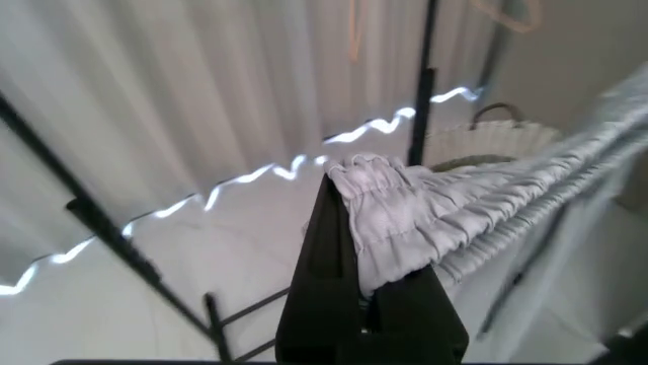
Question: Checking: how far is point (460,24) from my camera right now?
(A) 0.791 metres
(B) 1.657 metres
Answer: B

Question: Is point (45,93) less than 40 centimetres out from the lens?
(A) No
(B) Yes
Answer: A

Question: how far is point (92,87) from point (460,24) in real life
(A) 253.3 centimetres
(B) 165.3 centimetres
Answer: B

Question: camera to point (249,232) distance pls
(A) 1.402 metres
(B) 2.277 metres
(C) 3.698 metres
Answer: A

